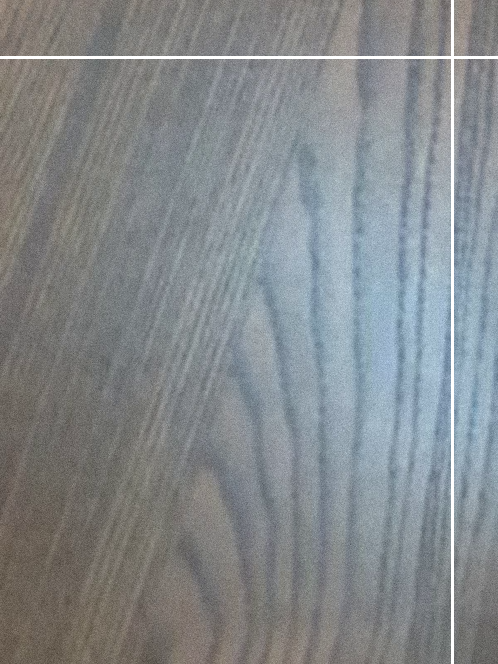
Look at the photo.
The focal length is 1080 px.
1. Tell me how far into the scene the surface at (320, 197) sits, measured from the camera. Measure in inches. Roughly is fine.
about 15 inches
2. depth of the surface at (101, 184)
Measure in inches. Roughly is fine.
about 16 inches
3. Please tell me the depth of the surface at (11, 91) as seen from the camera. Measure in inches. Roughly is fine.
about 16 inches
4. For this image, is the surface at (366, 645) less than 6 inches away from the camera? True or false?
false
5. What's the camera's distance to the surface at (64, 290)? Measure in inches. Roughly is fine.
about 15 inches
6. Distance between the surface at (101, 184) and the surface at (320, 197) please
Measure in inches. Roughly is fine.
about 3 inches
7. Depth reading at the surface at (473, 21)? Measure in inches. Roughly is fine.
about 15 inches
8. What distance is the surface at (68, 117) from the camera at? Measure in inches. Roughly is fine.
about 16 inches
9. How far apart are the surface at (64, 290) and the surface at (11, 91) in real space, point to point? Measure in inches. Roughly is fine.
about 3 inches
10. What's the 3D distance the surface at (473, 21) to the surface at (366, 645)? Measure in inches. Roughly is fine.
about 8 inches
